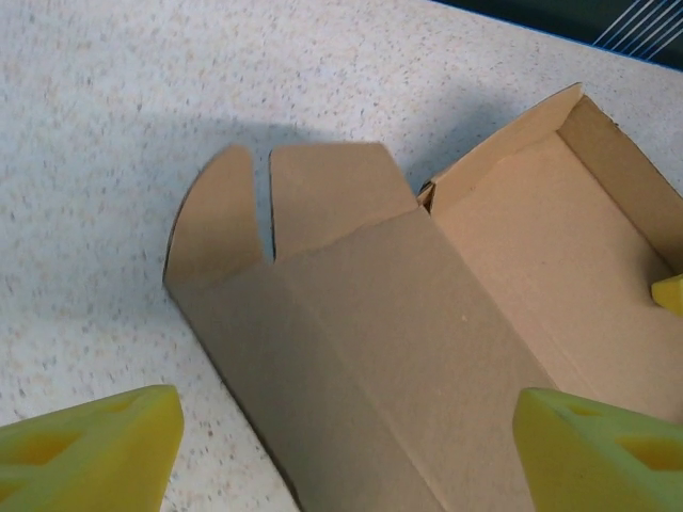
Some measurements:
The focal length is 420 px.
fingertip-to-box @ [515, 244] distance ... 11.9 in
